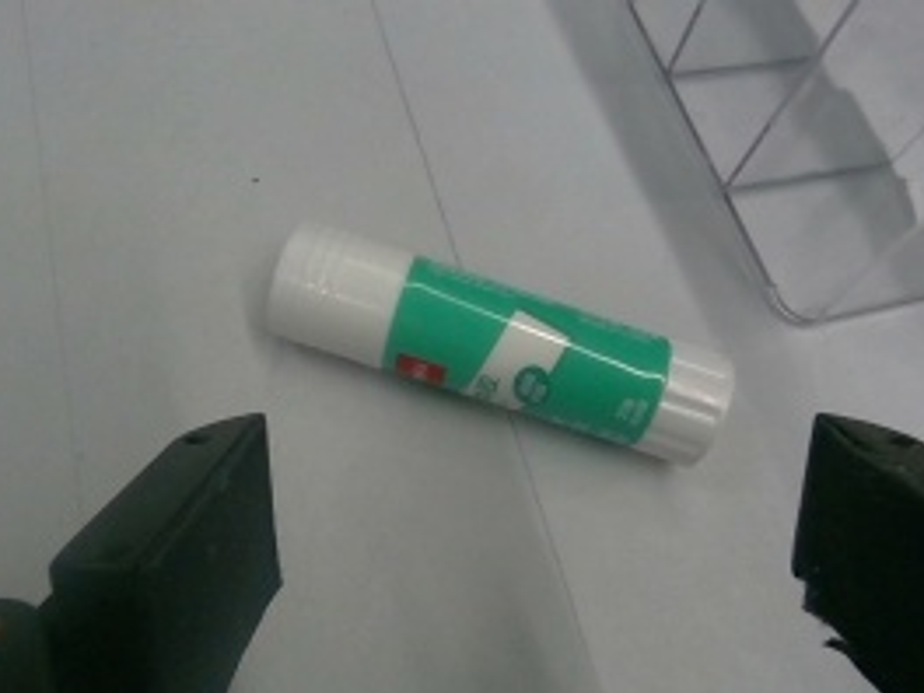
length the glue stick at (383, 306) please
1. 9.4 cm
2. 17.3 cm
1
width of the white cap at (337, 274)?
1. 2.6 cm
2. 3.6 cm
1
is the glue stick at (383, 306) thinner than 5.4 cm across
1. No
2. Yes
2
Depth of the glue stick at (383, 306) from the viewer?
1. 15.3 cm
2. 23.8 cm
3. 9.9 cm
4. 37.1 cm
1
